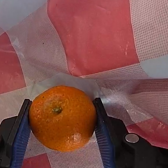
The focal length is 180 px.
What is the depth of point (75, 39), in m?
0.10
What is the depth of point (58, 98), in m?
0.10
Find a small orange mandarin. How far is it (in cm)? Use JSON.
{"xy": [62, 118], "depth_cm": 9.3}
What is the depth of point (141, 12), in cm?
6.1
